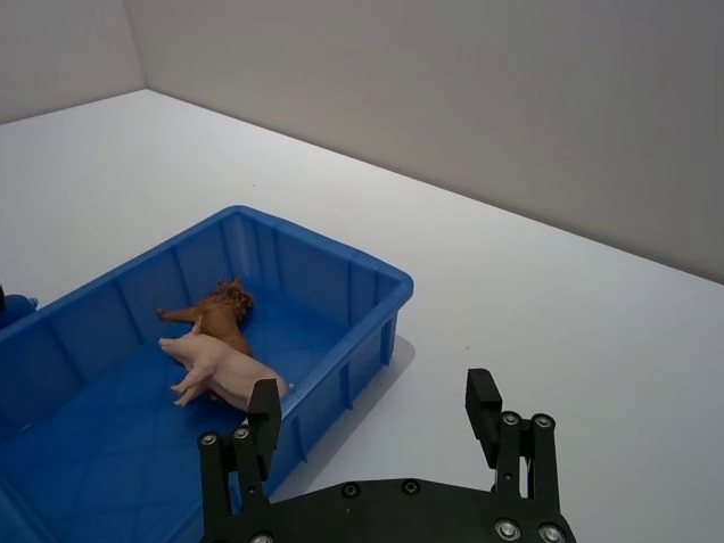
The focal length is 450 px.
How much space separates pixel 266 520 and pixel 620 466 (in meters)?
0.261

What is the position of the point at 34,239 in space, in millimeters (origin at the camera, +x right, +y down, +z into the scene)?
(-339, -33, 458)

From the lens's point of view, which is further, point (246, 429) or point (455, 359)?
point (455, 359)

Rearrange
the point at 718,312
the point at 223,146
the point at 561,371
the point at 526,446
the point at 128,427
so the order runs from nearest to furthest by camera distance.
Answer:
1. the point at 526,446
2. the point at 128,427
3. the point at 561,371
4. the point at 718,312
5. the point at 223,146

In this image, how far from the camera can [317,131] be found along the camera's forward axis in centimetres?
63.1

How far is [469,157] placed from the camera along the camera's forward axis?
51.4 cm

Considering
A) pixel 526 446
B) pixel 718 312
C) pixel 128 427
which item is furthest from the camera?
pixel 718 312

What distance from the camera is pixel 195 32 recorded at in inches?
26.49

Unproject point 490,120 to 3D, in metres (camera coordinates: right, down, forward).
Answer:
(0.136, -0.161, 0.477)

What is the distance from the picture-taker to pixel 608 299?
0.394m

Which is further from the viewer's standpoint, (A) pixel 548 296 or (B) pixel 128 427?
(A) pixel 548 296

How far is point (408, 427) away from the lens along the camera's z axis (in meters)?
0.299

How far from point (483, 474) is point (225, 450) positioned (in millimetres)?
190

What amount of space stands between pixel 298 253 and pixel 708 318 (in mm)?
346

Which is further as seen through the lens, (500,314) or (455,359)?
(500,314)

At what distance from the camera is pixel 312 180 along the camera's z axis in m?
0.560

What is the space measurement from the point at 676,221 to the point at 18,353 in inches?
20.99

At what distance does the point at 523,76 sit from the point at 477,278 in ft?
0.666

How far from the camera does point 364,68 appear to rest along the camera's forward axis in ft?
1.752

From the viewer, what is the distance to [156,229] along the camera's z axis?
47.7 centimetres

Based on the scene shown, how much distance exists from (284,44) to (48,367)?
47.9 centimetres

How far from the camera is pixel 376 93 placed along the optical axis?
0.543 m

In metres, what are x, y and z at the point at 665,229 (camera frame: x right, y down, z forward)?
(0.291, -0.040, 0.428)
